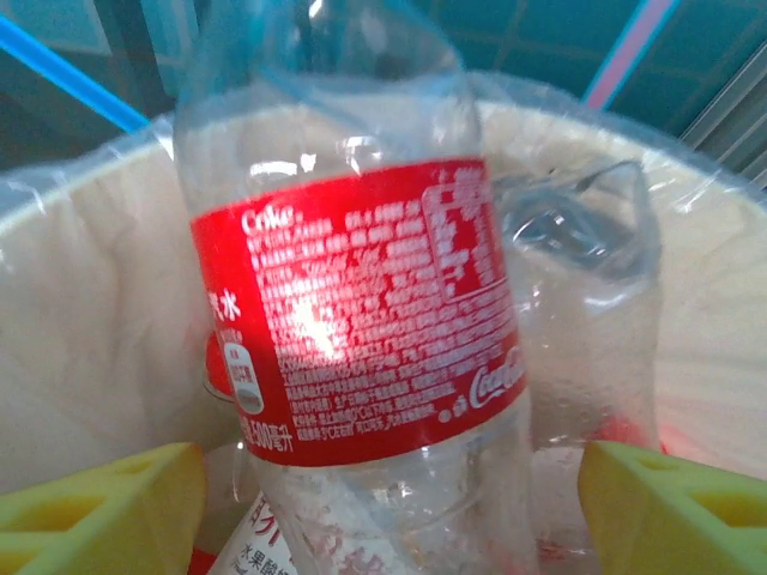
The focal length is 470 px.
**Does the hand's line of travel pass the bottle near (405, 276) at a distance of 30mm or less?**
No.

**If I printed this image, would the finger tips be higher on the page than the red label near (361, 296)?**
No.

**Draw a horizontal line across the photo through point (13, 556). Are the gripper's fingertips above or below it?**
Above.

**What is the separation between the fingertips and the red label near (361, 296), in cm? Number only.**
3.9

